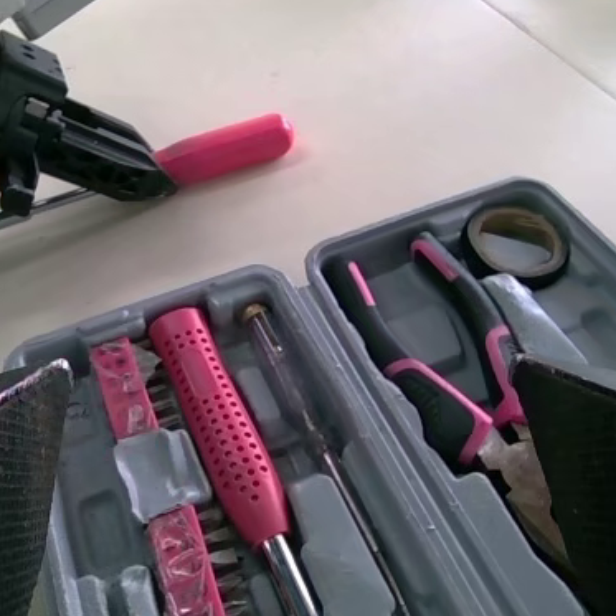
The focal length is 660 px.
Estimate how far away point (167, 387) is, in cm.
25.3
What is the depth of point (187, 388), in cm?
24.6
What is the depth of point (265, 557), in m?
0.21
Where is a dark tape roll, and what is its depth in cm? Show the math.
Location: (507, 238)
Opposite edges: (461, 234), (568, 256)
Size in pixels = sqrt((568 - 461)^2 + (256 - 234)^2) = 109 px
Physical size: about 4.4 cm
Depth = focal length * physical size / size in pixels = 660 * 4.4 / 109 = 26.6 cm
